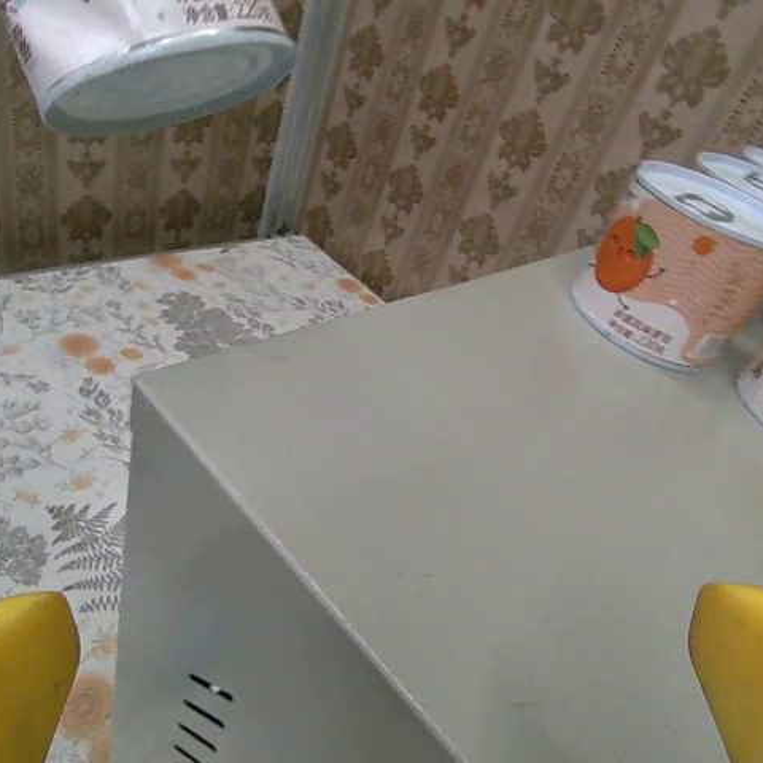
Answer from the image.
Does the can near 692,255 have a width larger than 100 millimetres?

No

The can near 692,255 — depth?

238 millimetres

